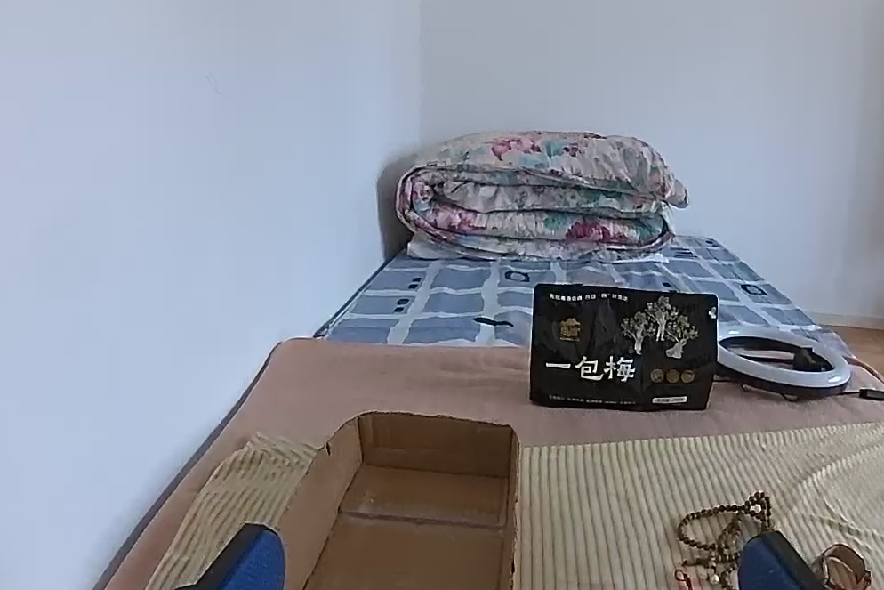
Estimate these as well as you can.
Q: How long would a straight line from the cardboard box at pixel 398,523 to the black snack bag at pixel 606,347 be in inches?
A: 13.2 inches.
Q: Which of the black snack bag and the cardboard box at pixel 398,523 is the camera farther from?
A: The black snack bag.
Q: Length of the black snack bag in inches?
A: 9.2 inches.
